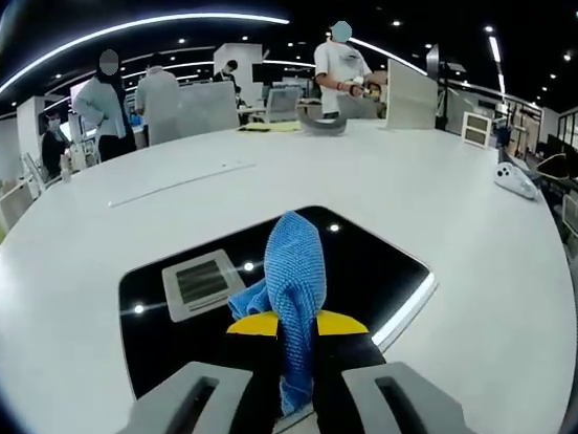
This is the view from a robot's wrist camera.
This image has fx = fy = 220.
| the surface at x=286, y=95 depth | 2.41 m. |
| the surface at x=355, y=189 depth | 0.31 m. |
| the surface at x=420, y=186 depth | 0.33 m. |
